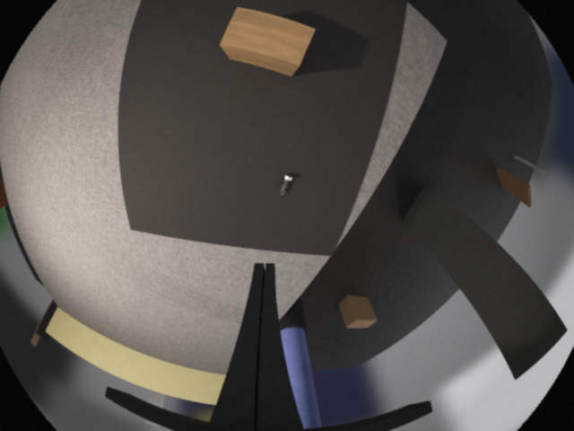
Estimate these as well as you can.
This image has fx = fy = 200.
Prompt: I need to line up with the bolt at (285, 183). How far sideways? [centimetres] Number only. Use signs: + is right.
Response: 1.4

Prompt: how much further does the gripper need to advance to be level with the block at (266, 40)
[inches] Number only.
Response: 4.8

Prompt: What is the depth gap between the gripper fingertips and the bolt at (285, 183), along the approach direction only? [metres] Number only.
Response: 0.163

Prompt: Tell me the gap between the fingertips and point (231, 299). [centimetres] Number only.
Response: 33.8

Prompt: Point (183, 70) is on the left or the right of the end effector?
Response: left

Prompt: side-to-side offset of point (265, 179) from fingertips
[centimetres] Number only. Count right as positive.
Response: -1.4

